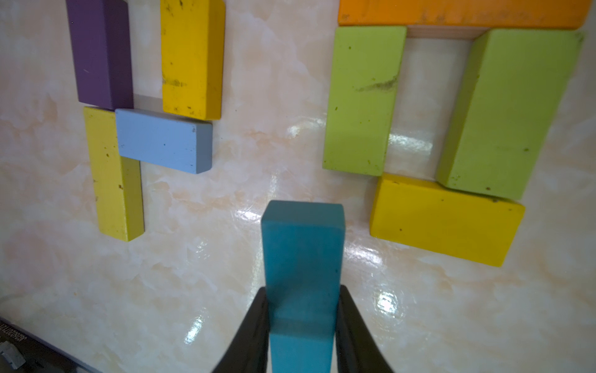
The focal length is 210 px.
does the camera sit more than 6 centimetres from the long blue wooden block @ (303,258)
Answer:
Yep
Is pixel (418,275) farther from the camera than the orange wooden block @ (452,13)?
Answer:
Yep
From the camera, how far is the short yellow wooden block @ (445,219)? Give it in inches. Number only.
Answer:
4.0
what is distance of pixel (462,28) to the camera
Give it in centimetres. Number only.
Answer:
8.6
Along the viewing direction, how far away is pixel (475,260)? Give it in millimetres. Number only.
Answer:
102
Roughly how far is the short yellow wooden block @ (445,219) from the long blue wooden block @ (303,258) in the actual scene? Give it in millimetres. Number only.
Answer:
75
